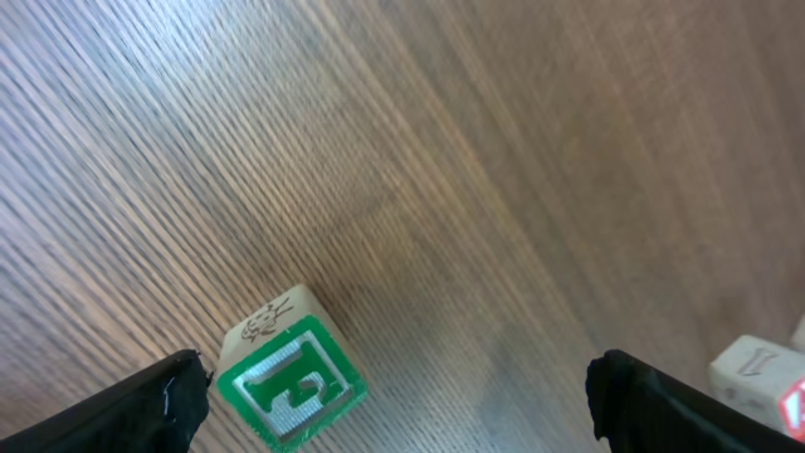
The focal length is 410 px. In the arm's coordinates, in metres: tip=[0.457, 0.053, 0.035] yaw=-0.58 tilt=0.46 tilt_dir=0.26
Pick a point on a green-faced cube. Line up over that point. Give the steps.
Green-faced cube: at (292, 384)
Going straight down, the gripper lands at: (356, 310)
Error right in the image ≈ -0.024 m
Error up in the image ≈ -0.006 m
Image right, in the arm's axes = (cos(yaw), sin(yaw)) = (cos(-0.58), sin(-0.58)) = (0.836, -0.548)
Image up, in the arm's axes = (-sin(yaw), cos(yaw)) = (0.548, 0.836)
Move = error right * image right + error up * image up = -0.024 * (0.836, -0.548) + (-0.006) * (0.548, 0.836) = (-0.023, 0.008) m
New position = tip + move = (0.457, 0.053) + (-0.023, 0.008) = (0.434, 0.061) m
Length of the move = sqrt((-0.023)^2 + 0.008^2) = 0.024 m
Lined up before the move (within 0.02 m)? 0.024 >= 0.02, so no
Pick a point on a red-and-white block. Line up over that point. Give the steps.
Red-and-white block: at (759, 369)
Going straight down, the gripper lands at: (356, 310)
Error right in the image ≈ 0.182 m
Error up in the image ≈ -0.039 m
Image right, in the arm's axes = (cos(yaw), sin(yaw)) = (cos(-0.58), sin(-0.58)) = (0.836, -0.548)
Image up, in the arm's axes = (-sin(yaw), cos(yaw)) = (0.548, 0.836)
Move = error right * image right + error up * image up = 0.182 * (0.836, -0.548) + (-0.039) * (0.548, 0.836) = (0.131, -0.132) m
New position = tip + move = (0.457, 0.053) + (0.131, -0.132) = (0.588, -0.079) m
Length of the move = sqrt(0.131^2 + (-0.132)^2) = 0.186 m
Lined up before the move (within 0.02 m)? 0.186 >= 0.02, so no
